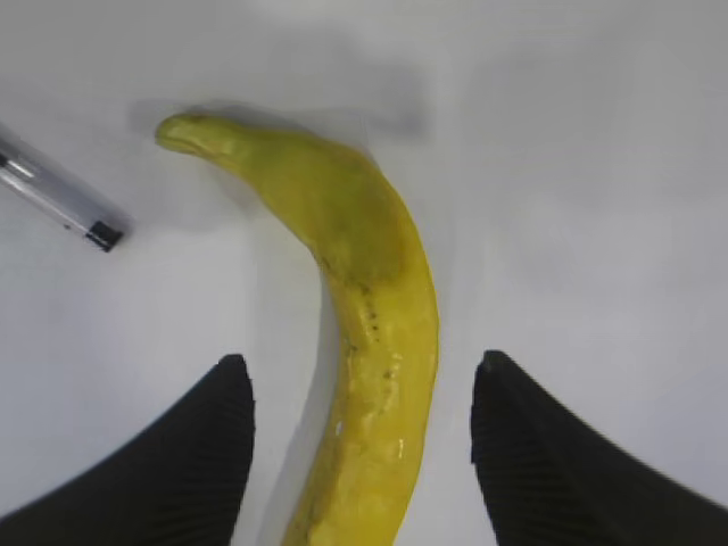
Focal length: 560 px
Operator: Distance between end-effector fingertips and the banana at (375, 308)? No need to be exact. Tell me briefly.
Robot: The gap between the jaw tips and the banana at (375, 308) is about 5 centimeters.
